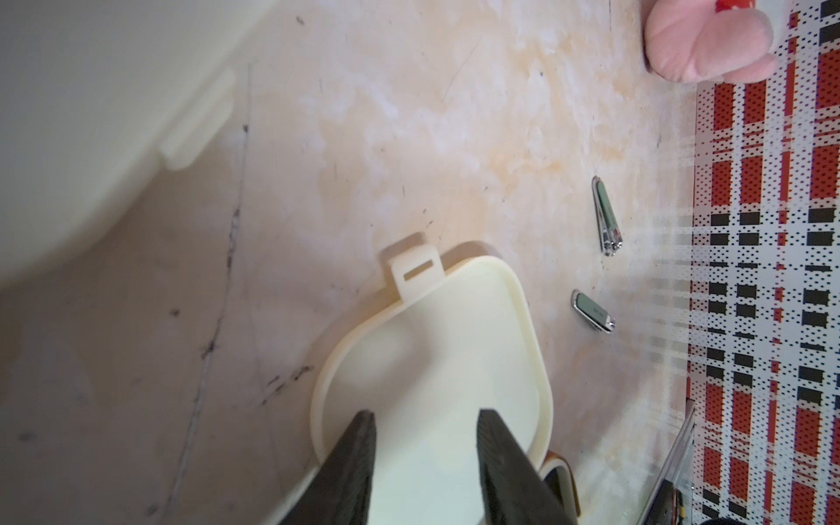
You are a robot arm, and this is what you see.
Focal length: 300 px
What's the left-right and up-down distance between where the gripper is pointing and the lid located at (432, 355) in millimetres?
=> 3mm right / 6mm up
How far forward until the jaws are level with the lid located at (432, 355) in millimetres?
=> 23mm
